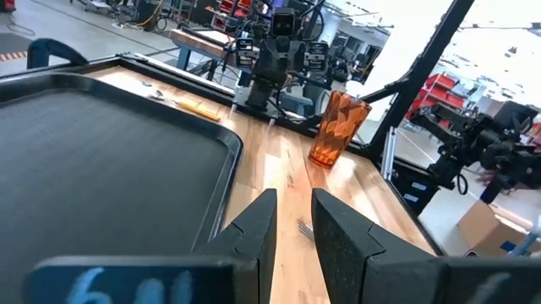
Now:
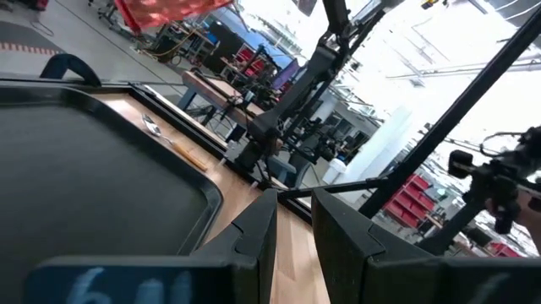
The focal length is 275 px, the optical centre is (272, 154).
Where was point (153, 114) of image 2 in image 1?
[151, 79]
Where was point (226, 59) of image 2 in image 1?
[212, 7]
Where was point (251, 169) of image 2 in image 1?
[264, 107]
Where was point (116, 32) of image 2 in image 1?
[93, 12]
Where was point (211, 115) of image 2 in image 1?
[213, 70]
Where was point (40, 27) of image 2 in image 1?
[19, 29]
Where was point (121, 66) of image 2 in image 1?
[110, 46]
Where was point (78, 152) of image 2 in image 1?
[87, 131]
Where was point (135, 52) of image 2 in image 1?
[119, 28]
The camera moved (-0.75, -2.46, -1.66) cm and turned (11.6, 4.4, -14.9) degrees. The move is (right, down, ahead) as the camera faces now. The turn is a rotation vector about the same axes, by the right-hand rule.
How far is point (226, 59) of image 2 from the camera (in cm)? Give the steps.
Match in image 1: (212, 7)
Lens distortion: small
Corrected for the turn = (212, 7) rotated by (-11.6, -4.4, 14.9) degrees = (226, 58)
Shift in y = 58 - 59 = -1 px, too small to triangulate
Estimated depth ≈ 468.1 cm
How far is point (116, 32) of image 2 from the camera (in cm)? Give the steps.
Match in image 1: (93, 12)
Lens distortion: small
Corrected for the turn = (93, 12) rotated by (-11.6, -4.4, 14.9) degrees = (115, 31)
Shift in x = 115 - 116 = -1 px, too small to triangulate
Estimated depth ≈ 471.5 cm
